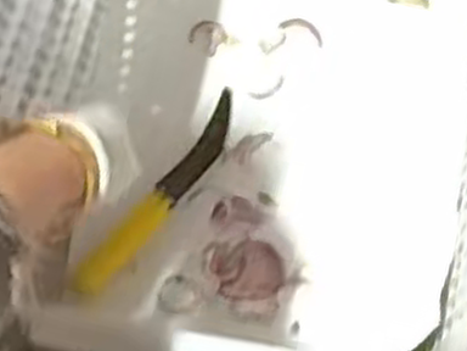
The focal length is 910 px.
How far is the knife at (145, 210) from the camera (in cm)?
77.5
